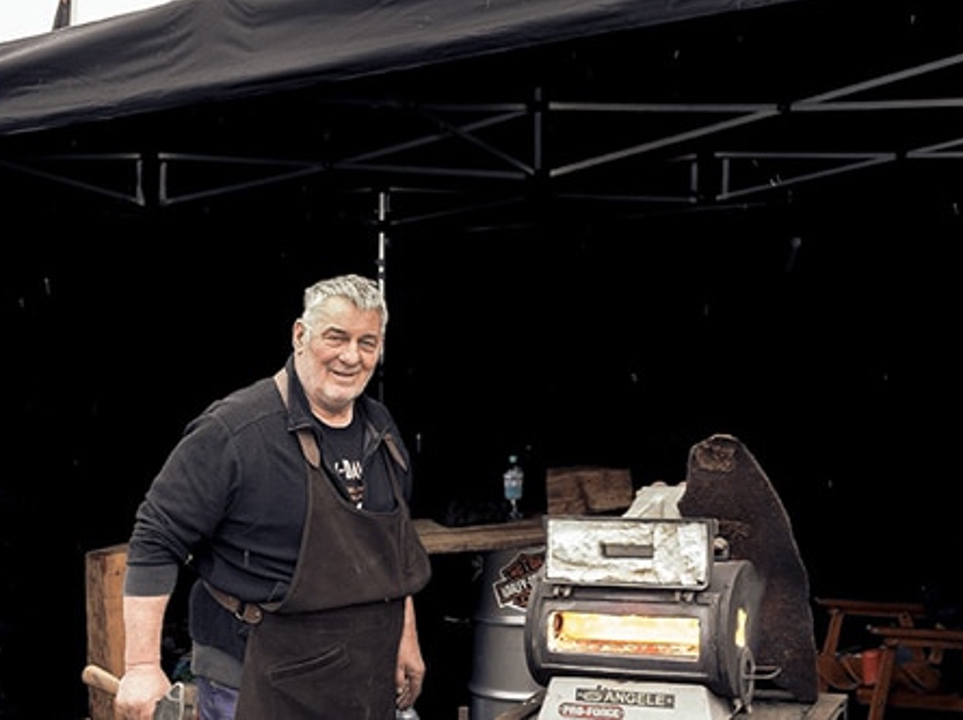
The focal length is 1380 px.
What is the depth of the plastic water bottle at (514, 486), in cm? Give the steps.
Endpoints: (512, 454), (512, 518)
True span ≈ 29.6 cm
Apparent span = 518 − 454 = 64 px
Depth = focal length × true span / apparent span = 1380 × 29.6 / 64 = 638.2 cm
